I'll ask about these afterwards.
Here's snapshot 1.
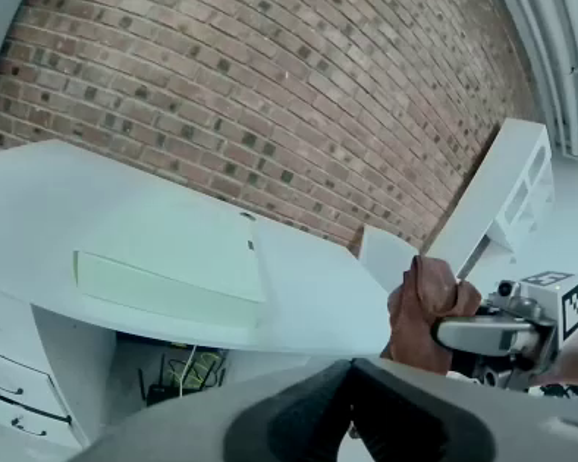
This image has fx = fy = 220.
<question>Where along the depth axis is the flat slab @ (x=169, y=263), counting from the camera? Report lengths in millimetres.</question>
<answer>roughly 283 mm</answer>
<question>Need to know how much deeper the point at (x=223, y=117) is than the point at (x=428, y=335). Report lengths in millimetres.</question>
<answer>roughly 571 mm</answer>
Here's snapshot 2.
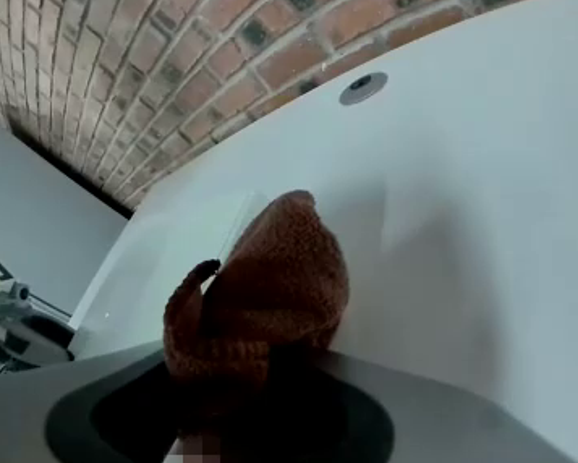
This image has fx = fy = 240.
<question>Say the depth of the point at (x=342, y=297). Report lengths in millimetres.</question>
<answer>roughly 101 mm</answer>
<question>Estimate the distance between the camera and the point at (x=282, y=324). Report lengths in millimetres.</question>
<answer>roughly 87 mm</answer>
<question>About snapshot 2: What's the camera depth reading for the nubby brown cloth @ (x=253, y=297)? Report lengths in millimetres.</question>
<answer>roughly 88 mm</answer>
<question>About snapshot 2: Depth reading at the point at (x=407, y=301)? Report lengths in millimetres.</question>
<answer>roughly 121 mm</answer>
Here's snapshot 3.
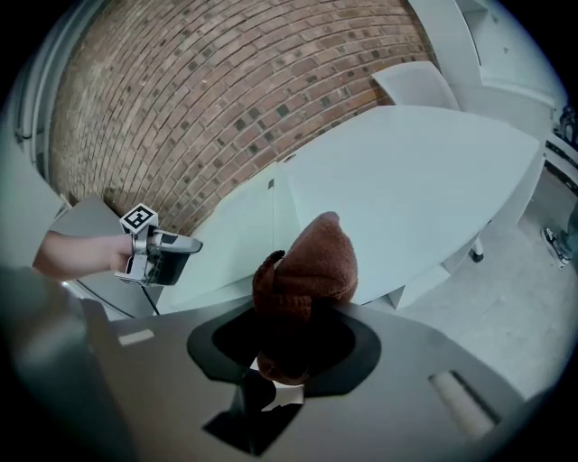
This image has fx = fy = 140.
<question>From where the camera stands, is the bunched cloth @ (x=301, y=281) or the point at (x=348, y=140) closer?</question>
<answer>the bunched cloth @ (x=301, y=281)</answer>
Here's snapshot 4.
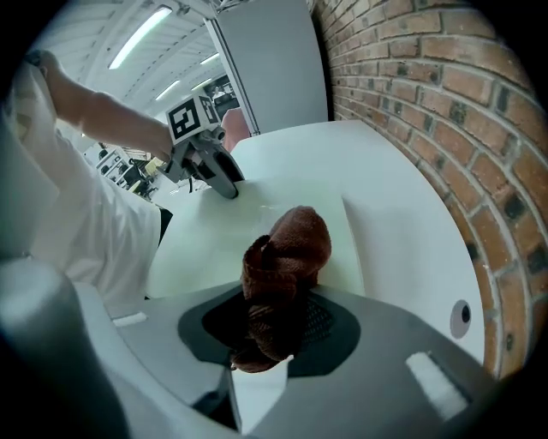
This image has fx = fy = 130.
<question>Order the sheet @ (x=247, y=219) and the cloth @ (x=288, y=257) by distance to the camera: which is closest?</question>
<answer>the cloth</answer>
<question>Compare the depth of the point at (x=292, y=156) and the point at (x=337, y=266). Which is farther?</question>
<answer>the point at (x=292, y=156)</answer>
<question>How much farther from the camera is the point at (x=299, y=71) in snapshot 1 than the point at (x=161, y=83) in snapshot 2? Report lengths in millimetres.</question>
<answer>318 mm</answer>
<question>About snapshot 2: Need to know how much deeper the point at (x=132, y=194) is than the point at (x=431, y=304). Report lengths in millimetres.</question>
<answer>roughly 763 mm</answer>
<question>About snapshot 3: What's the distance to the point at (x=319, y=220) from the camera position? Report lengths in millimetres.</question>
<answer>roughly 102 mm</answer>
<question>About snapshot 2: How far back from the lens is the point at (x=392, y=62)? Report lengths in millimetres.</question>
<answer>roughly 249 mm</answer>
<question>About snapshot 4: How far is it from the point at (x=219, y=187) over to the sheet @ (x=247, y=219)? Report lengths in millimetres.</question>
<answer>roughly 86 mm</answer>
